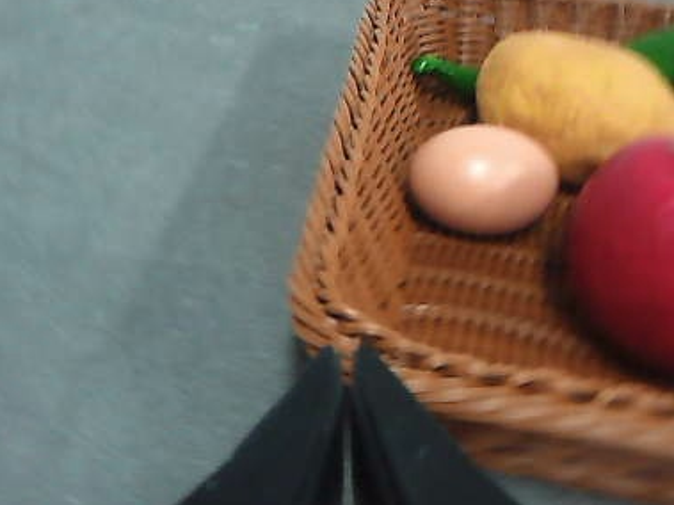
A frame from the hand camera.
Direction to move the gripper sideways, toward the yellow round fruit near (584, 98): right.
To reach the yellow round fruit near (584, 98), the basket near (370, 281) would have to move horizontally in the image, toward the right.
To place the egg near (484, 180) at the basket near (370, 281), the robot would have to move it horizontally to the left in the image.
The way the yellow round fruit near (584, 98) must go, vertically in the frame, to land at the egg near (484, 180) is down.
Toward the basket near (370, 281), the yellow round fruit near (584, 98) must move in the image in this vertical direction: down.
